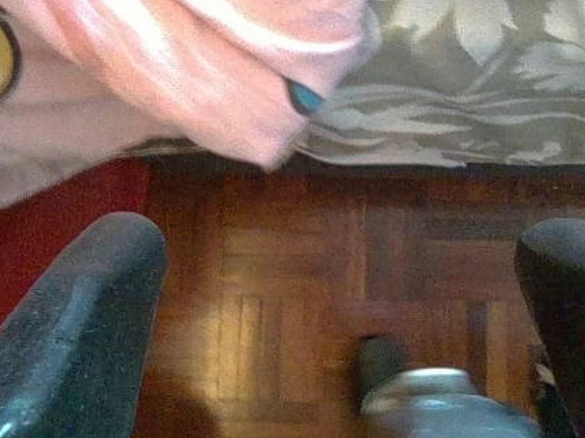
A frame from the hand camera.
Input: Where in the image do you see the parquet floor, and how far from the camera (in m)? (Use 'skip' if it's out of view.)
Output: (x=274, y=296), 0.687 m
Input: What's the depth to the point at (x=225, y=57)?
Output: 0.261 m
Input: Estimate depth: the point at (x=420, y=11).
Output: 0.289 m
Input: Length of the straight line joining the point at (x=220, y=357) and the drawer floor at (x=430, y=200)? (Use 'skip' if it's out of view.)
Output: skip
